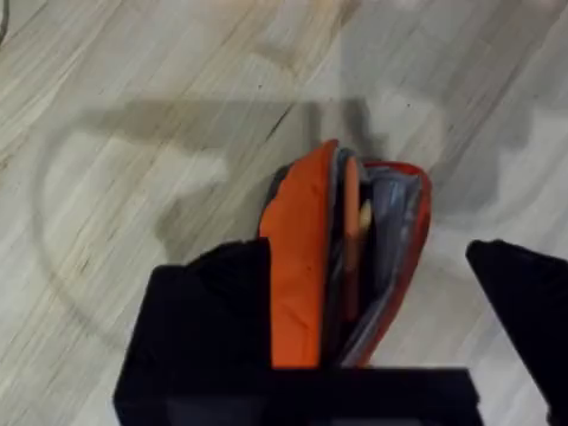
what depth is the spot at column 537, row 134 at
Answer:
Roughly 0.358 metres from the viewpoint.
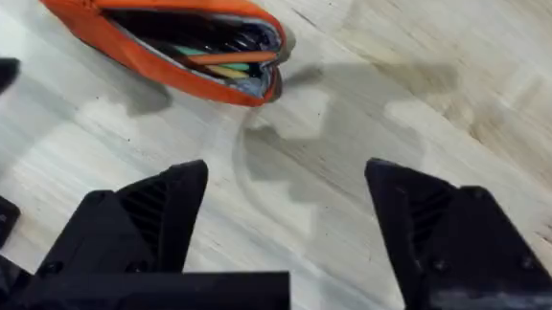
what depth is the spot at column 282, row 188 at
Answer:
Roughly 0.409 metres from the viewpoint.
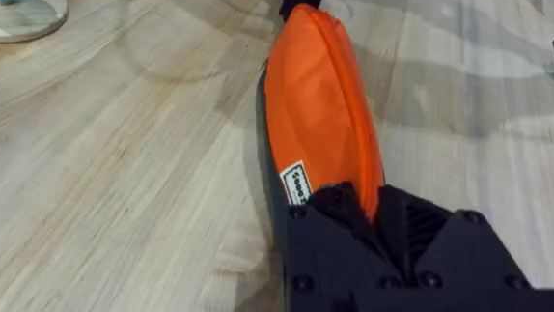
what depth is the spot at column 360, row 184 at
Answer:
Roughly 0.199 metres from the viewpoint.
